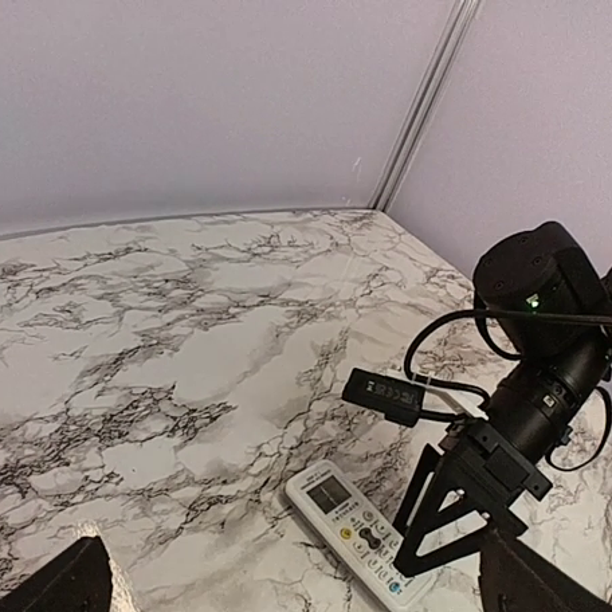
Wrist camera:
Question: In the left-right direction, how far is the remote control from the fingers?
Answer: Right 43 mm

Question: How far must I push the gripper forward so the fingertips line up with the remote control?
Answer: 158 mm

